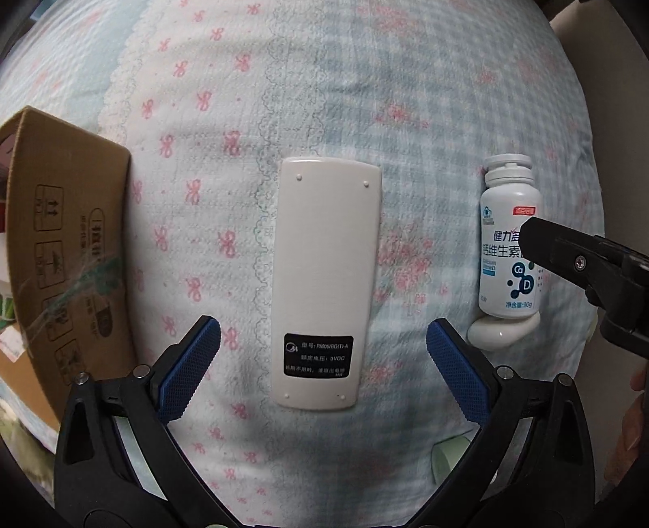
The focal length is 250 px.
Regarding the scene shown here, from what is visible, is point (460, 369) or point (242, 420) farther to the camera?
point (242, 420)

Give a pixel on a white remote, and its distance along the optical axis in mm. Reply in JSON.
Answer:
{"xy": [324, 280], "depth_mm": 150}

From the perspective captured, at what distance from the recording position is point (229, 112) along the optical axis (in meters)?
0.137

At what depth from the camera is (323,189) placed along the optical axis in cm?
14.6

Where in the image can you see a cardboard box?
[68,252]

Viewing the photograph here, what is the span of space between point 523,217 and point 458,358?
128mm

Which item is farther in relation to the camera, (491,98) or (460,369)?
(491,98)

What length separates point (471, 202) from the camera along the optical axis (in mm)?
169

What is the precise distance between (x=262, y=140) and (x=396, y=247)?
0.374 feet

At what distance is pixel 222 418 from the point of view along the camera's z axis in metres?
0.155

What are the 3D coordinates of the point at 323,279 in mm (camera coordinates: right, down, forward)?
(0, 11, 150)

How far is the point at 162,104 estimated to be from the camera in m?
0.126

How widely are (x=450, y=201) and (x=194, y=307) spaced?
0.198 metres

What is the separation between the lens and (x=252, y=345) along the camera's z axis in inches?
6.16

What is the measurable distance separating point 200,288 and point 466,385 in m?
0.155

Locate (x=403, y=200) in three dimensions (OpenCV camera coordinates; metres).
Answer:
(0.055, -0.041, 0.162)

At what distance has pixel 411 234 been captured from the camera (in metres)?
0.163

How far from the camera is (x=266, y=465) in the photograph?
6.40 inches
